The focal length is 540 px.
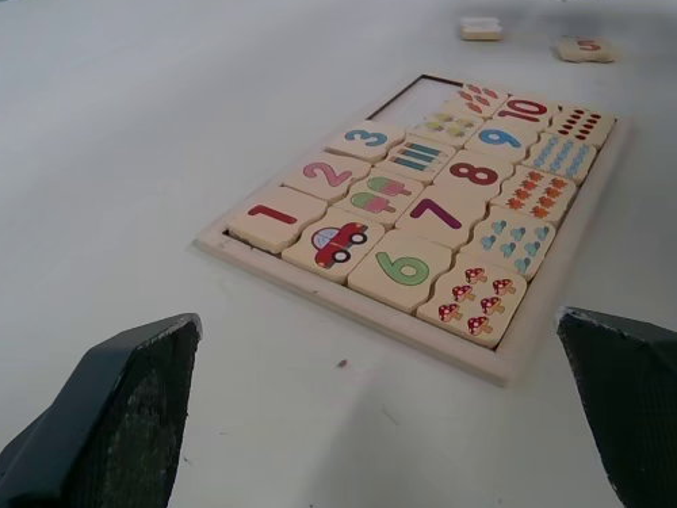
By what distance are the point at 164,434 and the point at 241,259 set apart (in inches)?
4.91

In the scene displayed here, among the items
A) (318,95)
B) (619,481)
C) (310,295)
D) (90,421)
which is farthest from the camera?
(318,95)

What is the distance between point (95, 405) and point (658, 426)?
0.075 metres

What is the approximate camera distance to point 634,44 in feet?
1.304

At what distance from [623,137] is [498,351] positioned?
178 mm

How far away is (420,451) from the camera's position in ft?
0.472

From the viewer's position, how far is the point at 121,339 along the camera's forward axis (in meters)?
0.079

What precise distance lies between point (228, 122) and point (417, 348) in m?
0.182

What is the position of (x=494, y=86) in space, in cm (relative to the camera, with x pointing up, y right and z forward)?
(10.5, 9.8, 33.8)

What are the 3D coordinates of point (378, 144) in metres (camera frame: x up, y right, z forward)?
(0.054, 0.020, 0.267)

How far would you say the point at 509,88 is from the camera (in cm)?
33.4

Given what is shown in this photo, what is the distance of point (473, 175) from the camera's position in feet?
0.807

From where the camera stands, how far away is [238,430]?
0.486 ft

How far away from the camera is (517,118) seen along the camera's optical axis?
0.290 meters

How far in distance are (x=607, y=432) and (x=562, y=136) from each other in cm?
22.1

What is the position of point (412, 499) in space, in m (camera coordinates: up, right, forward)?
(-0.063, 0.019, 0.134)

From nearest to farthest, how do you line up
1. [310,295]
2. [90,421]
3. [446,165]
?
[90,421] < [310,295] < [446,165]

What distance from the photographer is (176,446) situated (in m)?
0.086

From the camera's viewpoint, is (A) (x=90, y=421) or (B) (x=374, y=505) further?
(B) (x=374, y=505)

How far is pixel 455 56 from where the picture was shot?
1.242 ft

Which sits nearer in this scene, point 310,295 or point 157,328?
point 157,328
